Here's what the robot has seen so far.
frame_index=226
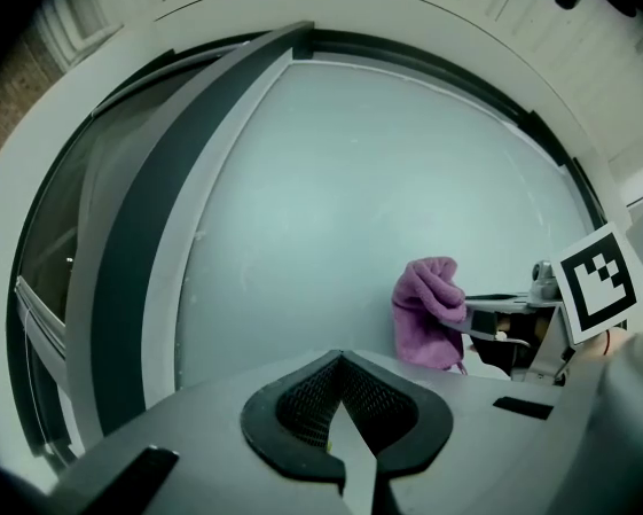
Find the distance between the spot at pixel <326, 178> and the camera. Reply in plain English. The camera is separated from the spot at pixel <326, 178> by 255 mm.
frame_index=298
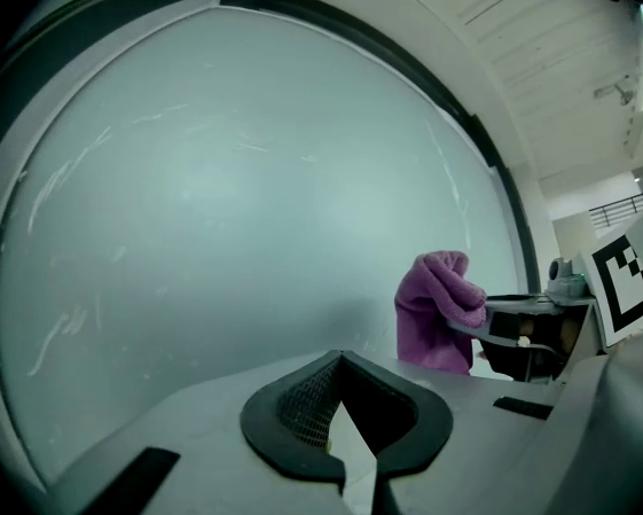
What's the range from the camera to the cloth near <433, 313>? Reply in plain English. Looking through the camera, the cloth near <433, 313> is about 126 mm away.
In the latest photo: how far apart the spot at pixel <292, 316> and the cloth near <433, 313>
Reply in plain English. The actual distance between the spot at pixel <292, 316> and the cloth near <433, 313> is close to 122 mm.
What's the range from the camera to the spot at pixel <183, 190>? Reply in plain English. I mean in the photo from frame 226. The distance between the camera and the spot at pixel <183, 190> comes out to 192 mm.
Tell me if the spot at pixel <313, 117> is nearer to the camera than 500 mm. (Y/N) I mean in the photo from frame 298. Y
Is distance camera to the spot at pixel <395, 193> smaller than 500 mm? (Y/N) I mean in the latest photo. Y
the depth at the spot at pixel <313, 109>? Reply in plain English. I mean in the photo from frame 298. The depth at the spot at pixel <313, 109> is 211 mm.
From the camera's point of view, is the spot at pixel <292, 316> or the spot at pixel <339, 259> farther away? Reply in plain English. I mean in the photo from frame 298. From the camera's viewpoint, the farther of the spot at pixel <339, 259> and the spot at pixel <292, 316> is the spot at pixel <339, 259>.
